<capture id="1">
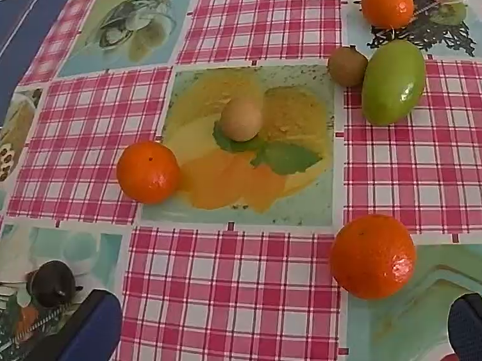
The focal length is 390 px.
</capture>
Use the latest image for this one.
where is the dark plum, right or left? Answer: left
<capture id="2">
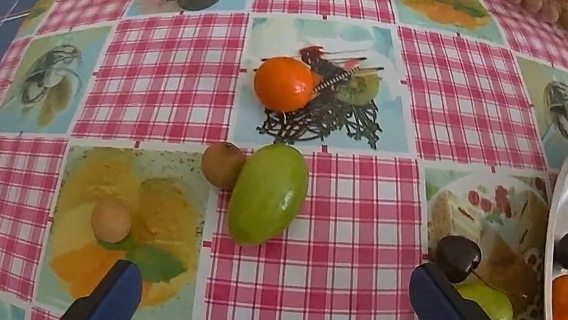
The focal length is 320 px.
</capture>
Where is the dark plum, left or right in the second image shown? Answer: right
